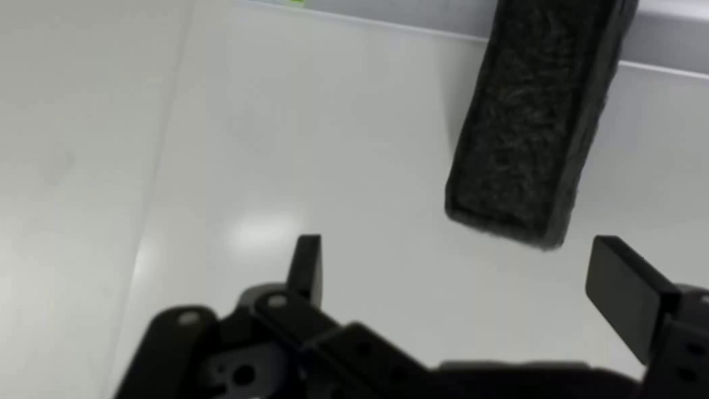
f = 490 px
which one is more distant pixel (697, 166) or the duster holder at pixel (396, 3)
The duster holder at pixel (396, 3) is deeper.

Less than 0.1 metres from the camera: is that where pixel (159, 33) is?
No.

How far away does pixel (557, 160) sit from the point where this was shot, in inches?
I'd estimate 7.6 inches.

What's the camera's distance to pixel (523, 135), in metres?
0.200 metres from the camera.

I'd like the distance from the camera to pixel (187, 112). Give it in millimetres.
Pixel (187, 112) sits about 309 millimetres away.

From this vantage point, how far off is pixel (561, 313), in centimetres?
It's about 23.4 centimetres away.

